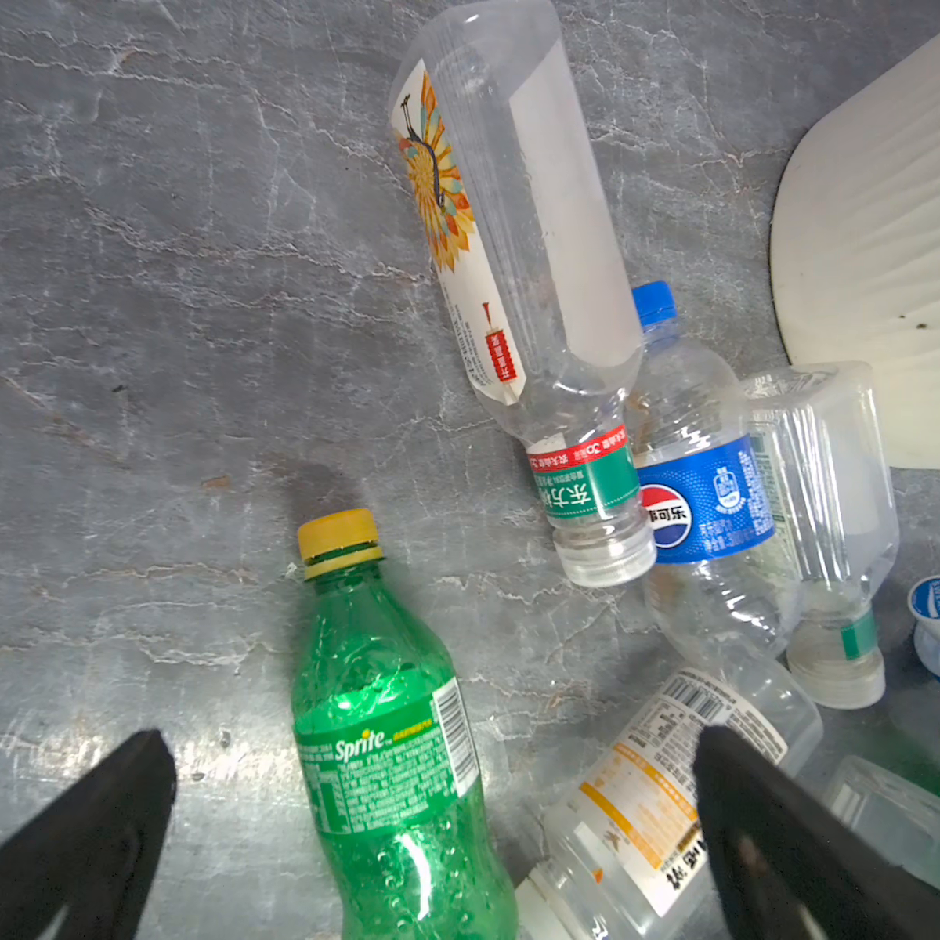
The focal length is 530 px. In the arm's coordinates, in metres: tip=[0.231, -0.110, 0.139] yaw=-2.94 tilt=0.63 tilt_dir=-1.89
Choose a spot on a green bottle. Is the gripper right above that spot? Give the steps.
Green bottle: at (377, 706)
Going straight down, the gripper lands at: (319, 638)
Error right in the picture ≈ 0.016 m
Error up in the picture ≈ -0.018 m
Picture right, in the arm's axes = (cos(yaw), sin(yaw)) = (cos(-2.94), sin(-2.94)) = (-0.980, -0.200)
Picture up, in the arm's axes = (-sin(yaw), cos(yaw)) = (0.200, -0.980)
Move = error right × picture right + error up × picture up = 0.016 × (-0.980, -0.200) + (-0.018) × (0.200, -0.980) = (-0.019, 0.014) m
New position = tip + move = (0.231, -0.110) + (-0.019, 0.014) = (0.212, -0.096) m
Length of the move = √((-0.019)² + 0.014²) = 0.024 m
Lined up (within 0.02 m)? 0.024 ≥ 0.02, so no
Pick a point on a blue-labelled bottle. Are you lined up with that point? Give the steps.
Blue-labelled bottle: at (722, 582)
Going straight down, the gripper lands at: (319, 638)
Error right in the picture ≈ 0.162 m
Error up in the picture ≈ 0.014 m
Picture right, in the arm's axes = (cos(yaw), sin(yaw)) = (cos(-2.94), sin(-2.94)) = (-0.980, -0.200)
Picture up, in the arm's axes = (-sin(yaw), cos(yaw)) = (0.200, -0.980)
Move = error right × picture right + error up × picture up = 0.162 × (-0.980, -0.200) + 0.014 × (0.200, -0.980) = (-0.156, -0.046) m
New position = tip + move = (0.231, -0.110) + (-0.156, -0.046) = (0.075, -0.156) m
Length of the move = √((-0.156)² + (-0.046)²) = 0.163 m
Lined up (within 0.02 m)? 0.163 ≥ 0.02, so no
